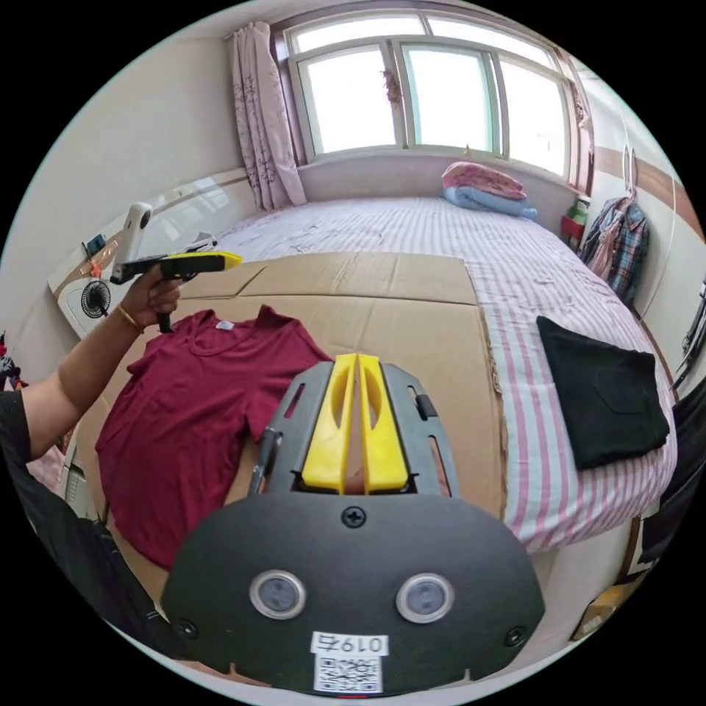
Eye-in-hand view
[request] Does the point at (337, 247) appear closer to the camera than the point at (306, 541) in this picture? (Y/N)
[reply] N
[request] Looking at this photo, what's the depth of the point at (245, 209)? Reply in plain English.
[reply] 142.5 cm or so.
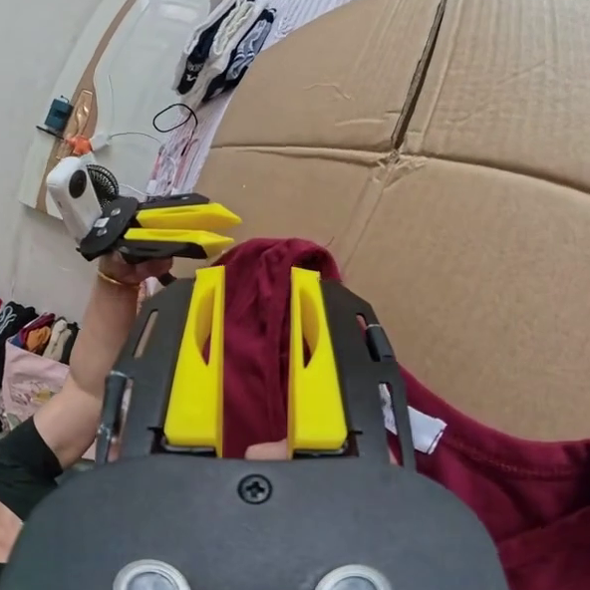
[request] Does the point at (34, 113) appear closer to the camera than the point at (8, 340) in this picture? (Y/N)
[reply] Y
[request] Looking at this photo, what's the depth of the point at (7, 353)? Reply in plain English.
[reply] 69.9 cm or so.
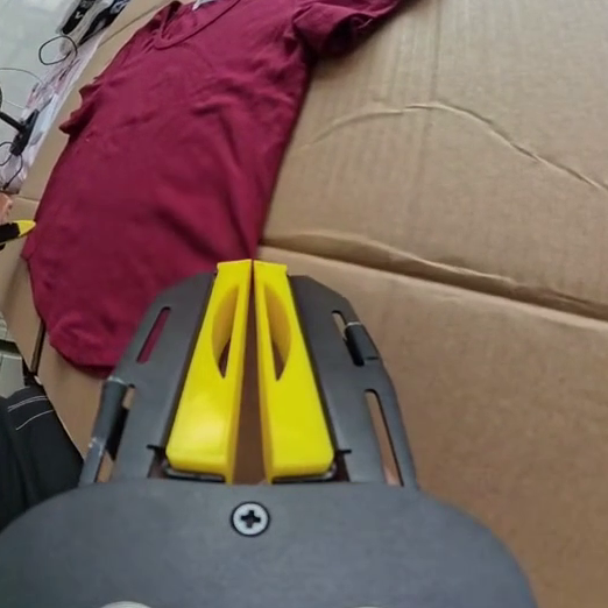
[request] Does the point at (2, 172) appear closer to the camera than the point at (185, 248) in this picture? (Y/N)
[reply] N
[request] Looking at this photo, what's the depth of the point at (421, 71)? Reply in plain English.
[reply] 15.6 cm or so.
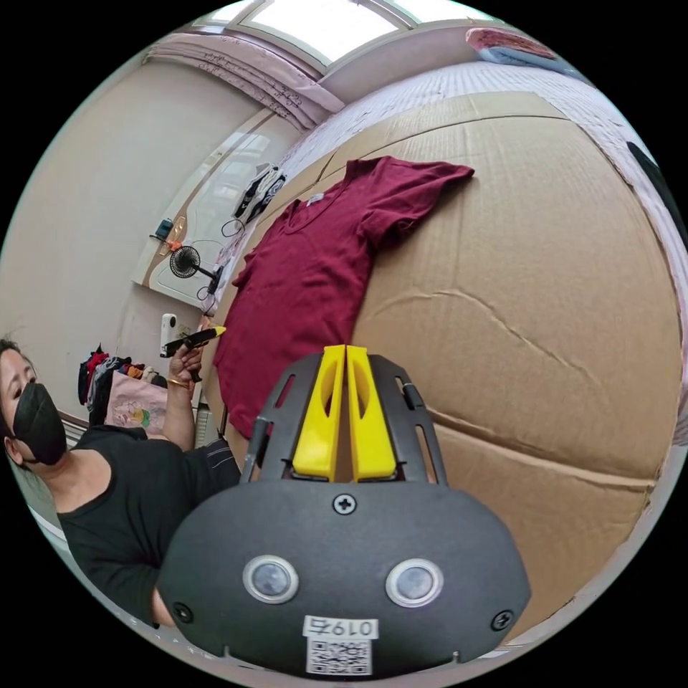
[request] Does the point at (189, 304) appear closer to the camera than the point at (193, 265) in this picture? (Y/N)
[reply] N
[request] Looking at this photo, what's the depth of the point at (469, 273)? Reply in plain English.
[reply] 12.8 cm or so.
